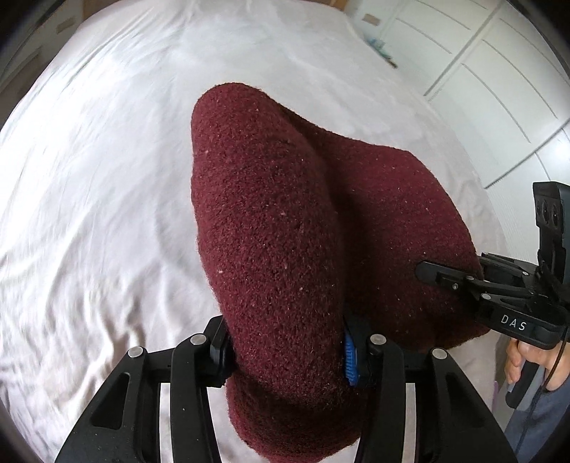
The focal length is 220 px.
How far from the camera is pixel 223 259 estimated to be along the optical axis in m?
0.08

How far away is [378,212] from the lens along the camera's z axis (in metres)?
0.17

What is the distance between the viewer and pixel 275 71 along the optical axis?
0.957ft

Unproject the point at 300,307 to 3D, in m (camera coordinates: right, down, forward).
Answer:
(0.005, 0.024, 0.076)

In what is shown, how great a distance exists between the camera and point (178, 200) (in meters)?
0.19

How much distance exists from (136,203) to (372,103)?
0.41 m

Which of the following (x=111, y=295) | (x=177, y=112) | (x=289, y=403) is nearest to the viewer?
(x=289, y=403)

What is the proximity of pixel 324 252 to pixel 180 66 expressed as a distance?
37.1 cm

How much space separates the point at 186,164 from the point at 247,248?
164 millimetres

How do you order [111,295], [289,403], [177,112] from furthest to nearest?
[177,112] > [111,295] > [289,403]

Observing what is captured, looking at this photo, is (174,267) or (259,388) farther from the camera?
(174,267)

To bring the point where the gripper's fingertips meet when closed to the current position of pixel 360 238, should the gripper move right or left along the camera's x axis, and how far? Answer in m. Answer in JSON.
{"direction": "right", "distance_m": 0.054}

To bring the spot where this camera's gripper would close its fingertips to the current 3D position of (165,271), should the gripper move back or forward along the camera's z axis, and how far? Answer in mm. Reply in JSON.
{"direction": "forward", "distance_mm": 36}

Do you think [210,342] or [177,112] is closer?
[210,342]

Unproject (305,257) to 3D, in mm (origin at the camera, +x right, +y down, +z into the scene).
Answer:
(7, 6, 82)

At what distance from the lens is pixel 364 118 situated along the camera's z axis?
299 millimetres

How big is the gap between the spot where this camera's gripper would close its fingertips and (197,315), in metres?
0.08

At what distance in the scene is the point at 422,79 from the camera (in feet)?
3.43

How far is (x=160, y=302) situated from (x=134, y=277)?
0.03 metres

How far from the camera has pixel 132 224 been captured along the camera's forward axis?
169 millimetres

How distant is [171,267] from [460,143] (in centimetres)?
71.0

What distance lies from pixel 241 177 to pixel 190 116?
191 millimetres

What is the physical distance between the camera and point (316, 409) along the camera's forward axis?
0.07m

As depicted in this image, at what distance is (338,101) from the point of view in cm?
29.9

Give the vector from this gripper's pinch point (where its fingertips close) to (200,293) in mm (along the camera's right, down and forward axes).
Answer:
(-72, 9, 38)

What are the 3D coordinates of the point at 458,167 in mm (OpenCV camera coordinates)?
(384, -163, 359)
